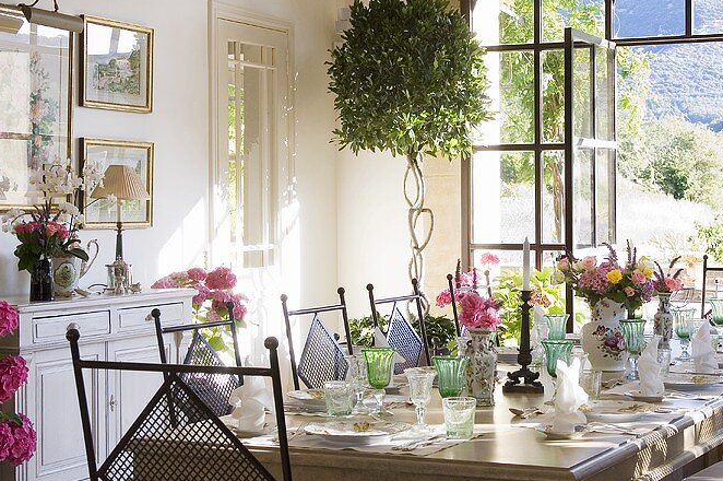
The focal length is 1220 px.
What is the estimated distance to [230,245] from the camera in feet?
24.2

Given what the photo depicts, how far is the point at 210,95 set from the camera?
283 inches

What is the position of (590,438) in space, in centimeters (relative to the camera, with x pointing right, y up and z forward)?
(61, -53, 323)

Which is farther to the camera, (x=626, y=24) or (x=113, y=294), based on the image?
(x=626, y=24)

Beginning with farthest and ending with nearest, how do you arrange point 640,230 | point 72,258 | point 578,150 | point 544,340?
point 640,230
point 578,150
point 72,258
point 544,340

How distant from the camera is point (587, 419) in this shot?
3.50 meters

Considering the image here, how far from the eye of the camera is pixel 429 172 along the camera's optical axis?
8197 mm

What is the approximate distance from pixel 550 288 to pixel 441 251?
2.94 ft

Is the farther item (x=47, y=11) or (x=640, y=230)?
(x=640, y=230)

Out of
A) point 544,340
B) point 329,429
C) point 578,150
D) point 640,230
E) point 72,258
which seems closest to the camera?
point 329,429

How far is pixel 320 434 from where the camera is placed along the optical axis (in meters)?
3.25

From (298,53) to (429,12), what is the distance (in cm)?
106

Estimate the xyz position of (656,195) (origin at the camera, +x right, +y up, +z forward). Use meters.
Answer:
(4.35, 0.66, 17.79)

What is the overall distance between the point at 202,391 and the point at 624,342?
163 cm

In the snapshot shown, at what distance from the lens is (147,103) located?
261 inches

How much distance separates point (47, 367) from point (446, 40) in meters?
3.36

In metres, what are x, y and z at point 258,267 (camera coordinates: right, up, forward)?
(-0.64, -0.17, 7.68)

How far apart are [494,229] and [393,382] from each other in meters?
3.75

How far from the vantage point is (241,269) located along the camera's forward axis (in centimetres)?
750

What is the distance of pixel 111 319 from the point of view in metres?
5.66

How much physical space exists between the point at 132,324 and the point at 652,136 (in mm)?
13705

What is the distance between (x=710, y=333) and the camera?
4518mm

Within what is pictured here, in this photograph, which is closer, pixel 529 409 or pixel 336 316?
pixel 529 409
